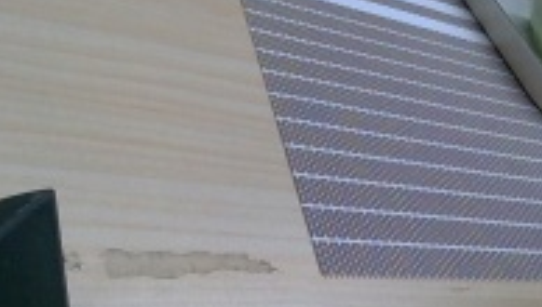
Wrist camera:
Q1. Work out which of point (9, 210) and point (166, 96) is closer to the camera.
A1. point (9, 210)

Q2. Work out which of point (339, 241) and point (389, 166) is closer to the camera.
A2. point (339, 241)

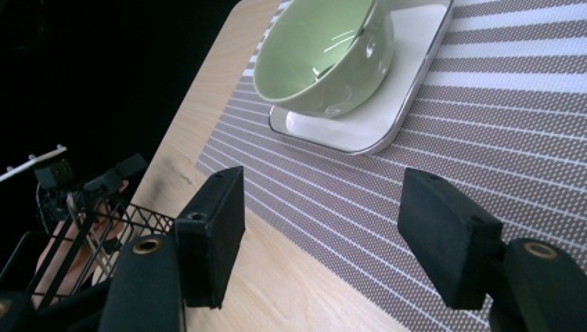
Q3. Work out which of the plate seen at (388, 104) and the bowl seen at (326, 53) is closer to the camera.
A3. the plate

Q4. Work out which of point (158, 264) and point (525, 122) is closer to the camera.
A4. point (158, 264)

